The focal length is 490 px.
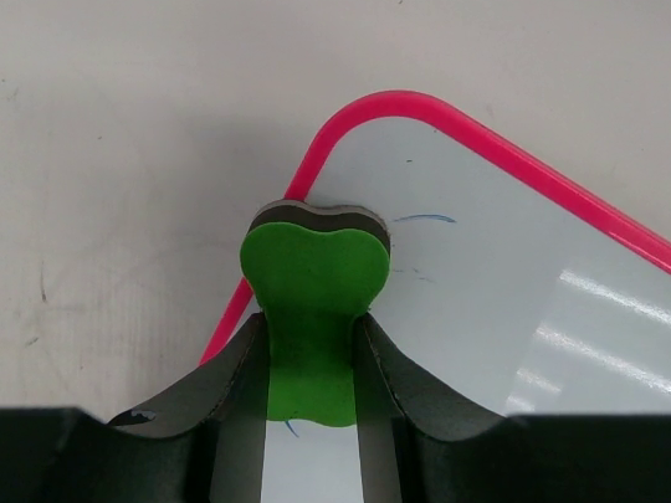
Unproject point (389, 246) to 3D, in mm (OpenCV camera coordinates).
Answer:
(14, -1, 130)

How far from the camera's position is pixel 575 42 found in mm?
325

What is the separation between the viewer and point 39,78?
0.277m

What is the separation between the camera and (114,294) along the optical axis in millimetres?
280

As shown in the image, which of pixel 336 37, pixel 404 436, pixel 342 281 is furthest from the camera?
pixel 336 37

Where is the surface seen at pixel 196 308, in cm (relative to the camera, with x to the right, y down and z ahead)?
(-8.2, 3.4, 28.5)

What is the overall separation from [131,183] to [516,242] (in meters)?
0.230

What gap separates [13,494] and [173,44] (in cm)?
30.2

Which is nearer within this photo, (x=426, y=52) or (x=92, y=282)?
(x=92, y=282)

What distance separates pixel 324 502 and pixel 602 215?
20.7 cm

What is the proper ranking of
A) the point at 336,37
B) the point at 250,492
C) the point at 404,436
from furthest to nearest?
the point at 336,37, the point at 250,492, the point at 404,436

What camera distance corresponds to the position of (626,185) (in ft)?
1.072

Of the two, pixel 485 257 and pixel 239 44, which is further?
pixel 239 44

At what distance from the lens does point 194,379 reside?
0.301ft

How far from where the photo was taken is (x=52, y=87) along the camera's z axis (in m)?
0.278

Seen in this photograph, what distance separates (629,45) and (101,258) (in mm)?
364

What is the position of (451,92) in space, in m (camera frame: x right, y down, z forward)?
(0.073, -0.100, 0.311)

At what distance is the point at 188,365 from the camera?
11.19 inches

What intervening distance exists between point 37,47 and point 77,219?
4.00 inches

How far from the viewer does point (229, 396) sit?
8.3 centimetres

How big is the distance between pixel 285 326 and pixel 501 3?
28.4 centimetres

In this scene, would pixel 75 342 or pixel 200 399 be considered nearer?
pixel 200 399

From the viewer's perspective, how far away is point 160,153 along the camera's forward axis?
0.285 meters
